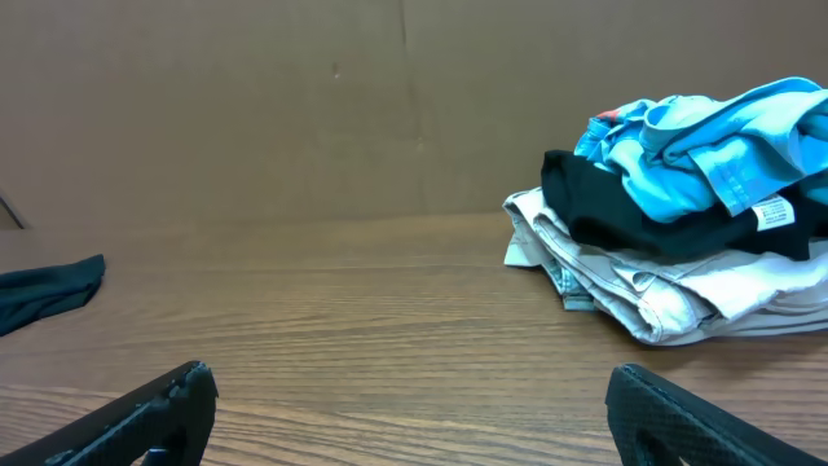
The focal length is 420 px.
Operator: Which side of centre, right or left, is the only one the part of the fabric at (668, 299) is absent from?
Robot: left
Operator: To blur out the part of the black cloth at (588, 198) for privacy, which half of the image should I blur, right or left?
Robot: right
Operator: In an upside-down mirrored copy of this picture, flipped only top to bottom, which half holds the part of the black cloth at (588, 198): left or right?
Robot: right
